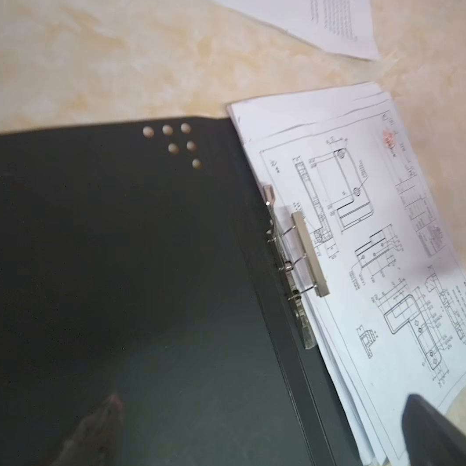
(1) Tell me: which way should the gripper move sideways to line up with the clip, left or right?
a) left
b) right
Solution: b
(2) Comparing the gripper with the files, is the gripper the one farther to the right?
a) Yes
b) No
Solution: b
(3) If the gripper were moved 10 cm forward, would its fingertips pass beyond the clip?
a) Yes
b) No
Solution: b
